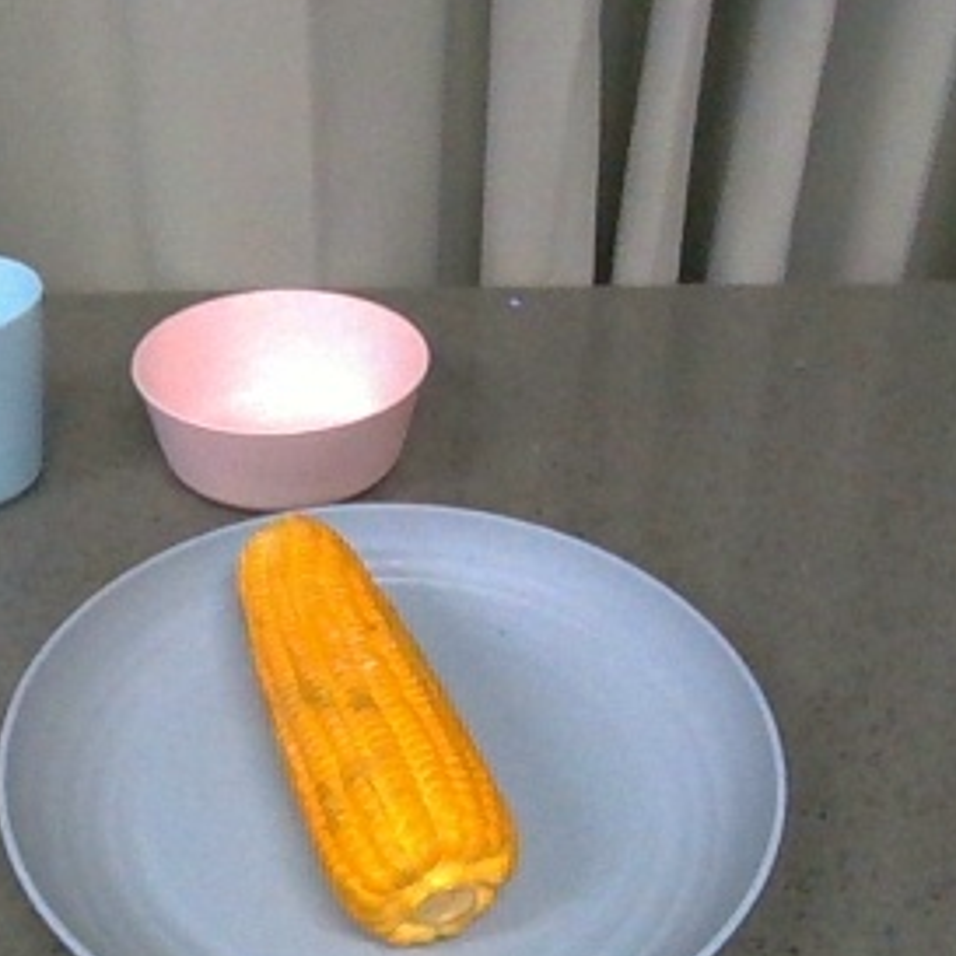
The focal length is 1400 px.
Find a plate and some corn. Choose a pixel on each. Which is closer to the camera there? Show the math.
Plate: pixel (155, 838), depth ≈ 39.8 cm
Corn: pixel (404, 803), depth ≈ 35.6 cm
Depths: 35.6 < 39.8
Answer: corn
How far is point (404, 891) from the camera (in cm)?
34.8
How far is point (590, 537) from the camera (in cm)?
53.4
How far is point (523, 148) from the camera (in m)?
0.679
